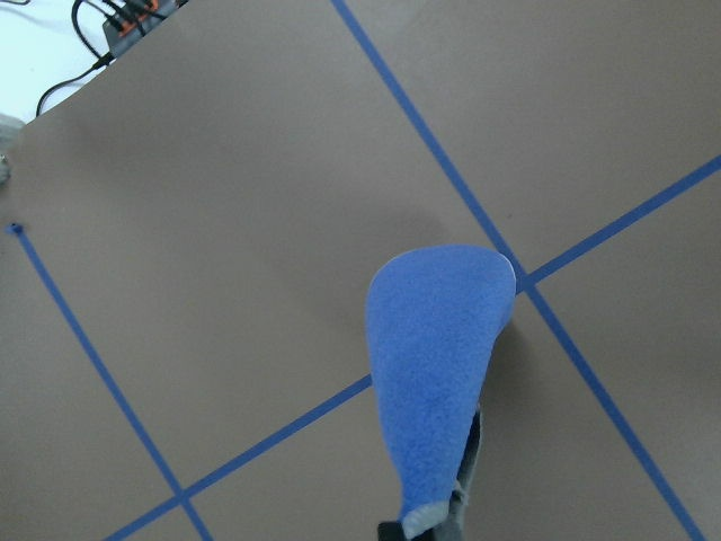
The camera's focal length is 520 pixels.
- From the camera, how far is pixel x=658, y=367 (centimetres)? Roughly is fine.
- roughly 44 centimetres
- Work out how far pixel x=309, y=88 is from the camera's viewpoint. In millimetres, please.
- roughly 485 millimetres
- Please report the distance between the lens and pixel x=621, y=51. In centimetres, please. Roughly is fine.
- roughly 44 centimetres
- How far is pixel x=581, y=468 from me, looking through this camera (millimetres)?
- roughly 453 millimetres
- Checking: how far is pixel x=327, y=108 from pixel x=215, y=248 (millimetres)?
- roughly 170 millimetres
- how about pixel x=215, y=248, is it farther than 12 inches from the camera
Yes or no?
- yes
